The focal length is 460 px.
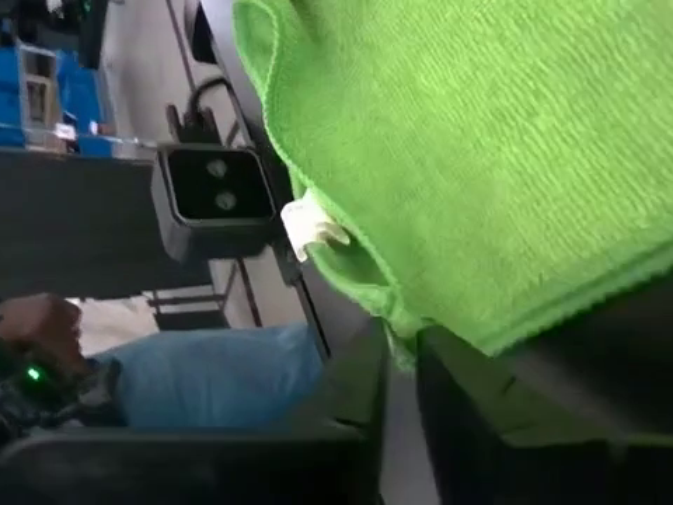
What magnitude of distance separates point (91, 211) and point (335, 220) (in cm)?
209.7

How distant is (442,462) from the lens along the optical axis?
8.2cm

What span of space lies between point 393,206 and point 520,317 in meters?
0.046

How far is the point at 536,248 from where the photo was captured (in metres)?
0.102

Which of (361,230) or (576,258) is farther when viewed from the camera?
(361,230)

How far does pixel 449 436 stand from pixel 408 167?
0.076 m

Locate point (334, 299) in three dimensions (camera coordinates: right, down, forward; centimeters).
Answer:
(-0.1, 1.8, 17.8)

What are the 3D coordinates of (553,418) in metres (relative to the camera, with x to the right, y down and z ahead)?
(0.029, 0.022, 0.059)

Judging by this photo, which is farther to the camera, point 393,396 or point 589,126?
point 393,396

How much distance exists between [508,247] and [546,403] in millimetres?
51

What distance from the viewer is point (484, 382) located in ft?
0.231

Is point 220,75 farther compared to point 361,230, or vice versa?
point 220,75

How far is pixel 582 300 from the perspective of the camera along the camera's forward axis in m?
0.096

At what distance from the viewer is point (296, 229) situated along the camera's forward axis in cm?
13.4

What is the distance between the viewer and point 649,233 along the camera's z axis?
0.084m

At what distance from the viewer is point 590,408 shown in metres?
0.097

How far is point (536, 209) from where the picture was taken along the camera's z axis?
0.335 feet
